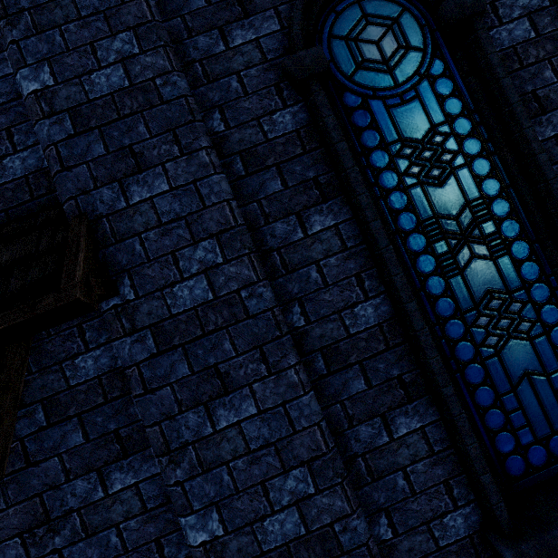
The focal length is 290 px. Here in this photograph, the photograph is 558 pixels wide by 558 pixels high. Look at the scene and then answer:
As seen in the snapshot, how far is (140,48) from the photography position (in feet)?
6.18

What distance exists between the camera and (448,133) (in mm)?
2132

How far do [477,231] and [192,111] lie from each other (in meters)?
2.15

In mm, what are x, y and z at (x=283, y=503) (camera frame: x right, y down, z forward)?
(24, 1327, 1737)

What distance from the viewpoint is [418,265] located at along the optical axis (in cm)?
207

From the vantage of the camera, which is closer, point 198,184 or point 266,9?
point 198,184

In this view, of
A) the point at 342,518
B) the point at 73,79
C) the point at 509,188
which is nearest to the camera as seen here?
the point at 342,518

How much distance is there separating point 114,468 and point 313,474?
1310mm

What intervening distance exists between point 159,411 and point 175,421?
11cm

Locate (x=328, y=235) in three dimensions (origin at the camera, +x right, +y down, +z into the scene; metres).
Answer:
(0.35, -0.31, 2.05)

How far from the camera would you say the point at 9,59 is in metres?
1.90

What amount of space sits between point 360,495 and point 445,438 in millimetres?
686

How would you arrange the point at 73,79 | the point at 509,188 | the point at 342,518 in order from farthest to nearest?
1. the point at 509,188
2. the point at 73,79
3. the point at 342,518

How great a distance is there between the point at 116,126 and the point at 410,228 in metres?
2.10

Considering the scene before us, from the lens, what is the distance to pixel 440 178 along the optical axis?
83.1 inches

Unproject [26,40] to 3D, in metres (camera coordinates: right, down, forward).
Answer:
(-1.65, -1.56, 1.87)

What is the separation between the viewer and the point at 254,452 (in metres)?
1.75

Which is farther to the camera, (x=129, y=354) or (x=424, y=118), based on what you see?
(x=424, y=118)

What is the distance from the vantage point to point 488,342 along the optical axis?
2049 mm

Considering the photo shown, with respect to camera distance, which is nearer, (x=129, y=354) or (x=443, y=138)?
(x=129, y=354)

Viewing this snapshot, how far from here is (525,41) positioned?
2156mm

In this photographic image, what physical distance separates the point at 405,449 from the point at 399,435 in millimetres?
103

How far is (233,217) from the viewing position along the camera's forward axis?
6.00ft
